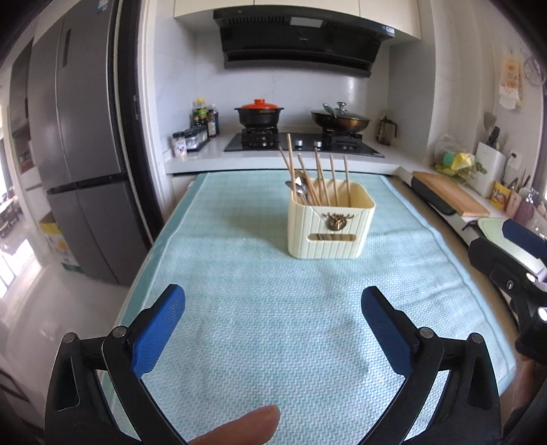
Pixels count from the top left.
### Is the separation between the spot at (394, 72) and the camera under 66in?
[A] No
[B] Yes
B

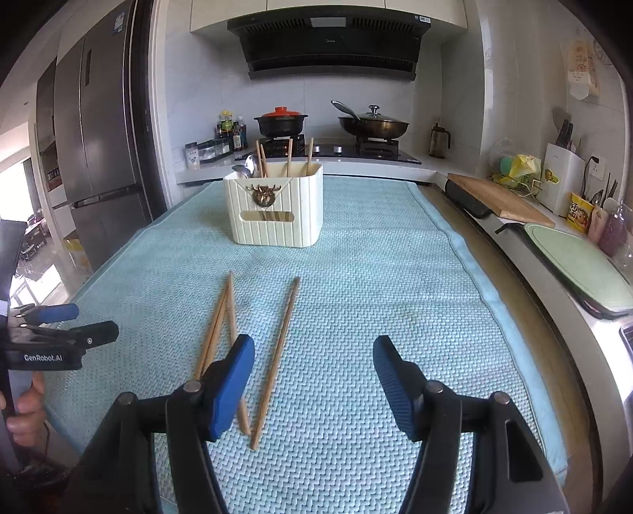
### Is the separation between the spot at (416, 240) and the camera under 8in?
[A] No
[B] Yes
A

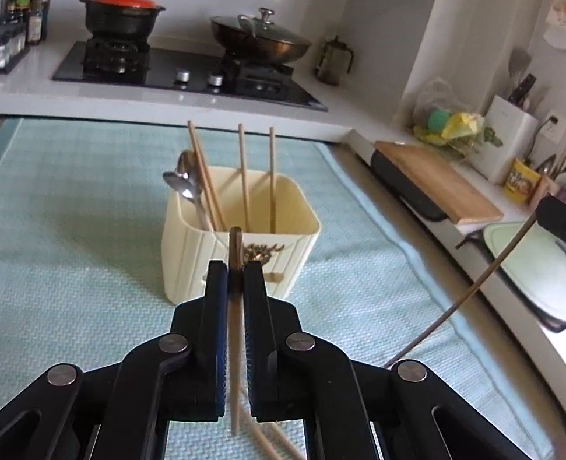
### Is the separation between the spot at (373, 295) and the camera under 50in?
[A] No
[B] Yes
B

